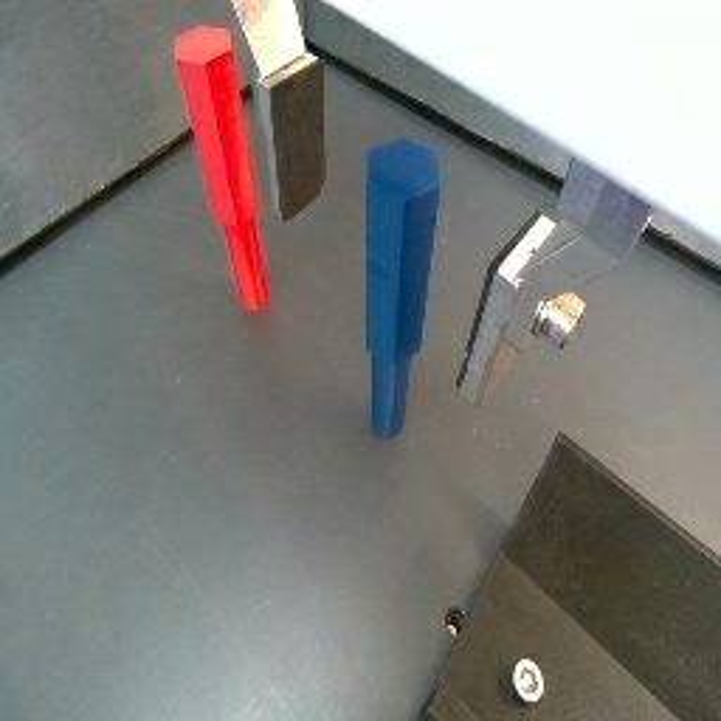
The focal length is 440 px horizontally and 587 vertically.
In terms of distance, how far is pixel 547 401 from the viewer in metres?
0.205

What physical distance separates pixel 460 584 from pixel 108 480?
0.151m

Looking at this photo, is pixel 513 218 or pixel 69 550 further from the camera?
pixel 513 218

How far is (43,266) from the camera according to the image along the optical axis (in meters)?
0.251

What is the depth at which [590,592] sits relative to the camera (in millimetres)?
151

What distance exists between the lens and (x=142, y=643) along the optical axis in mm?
160

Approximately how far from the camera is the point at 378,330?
0.504ft

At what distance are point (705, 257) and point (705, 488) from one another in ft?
0.342

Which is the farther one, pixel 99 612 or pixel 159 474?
pixel 159 474

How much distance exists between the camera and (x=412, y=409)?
20.4cm

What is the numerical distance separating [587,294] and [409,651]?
168 millimetres

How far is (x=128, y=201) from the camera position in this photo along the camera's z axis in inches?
10.89

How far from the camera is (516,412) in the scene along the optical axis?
7.96 inches

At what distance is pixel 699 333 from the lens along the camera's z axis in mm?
221

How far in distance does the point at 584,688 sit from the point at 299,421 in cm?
13.1

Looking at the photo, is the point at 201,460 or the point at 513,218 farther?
the point at 513,218

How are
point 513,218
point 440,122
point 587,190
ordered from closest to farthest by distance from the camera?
1. point 587,190
2. point 513,218
3. point 440,122

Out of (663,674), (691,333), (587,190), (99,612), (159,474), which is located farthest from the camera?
(691,333)

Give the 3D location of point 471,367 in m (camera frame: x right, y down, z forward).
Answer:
(0.035, 0.001, 0.130)

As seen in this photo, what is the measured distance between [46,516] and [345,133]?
0.242 m

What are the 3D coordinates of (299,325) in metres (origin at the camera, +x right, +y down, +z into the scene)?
(-0.027, -0.015, 0.228)

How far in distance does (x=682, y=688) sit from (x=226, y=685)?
0.493 ft

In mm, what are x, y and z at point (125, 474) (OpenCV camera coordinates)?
(-99, 36, 191)
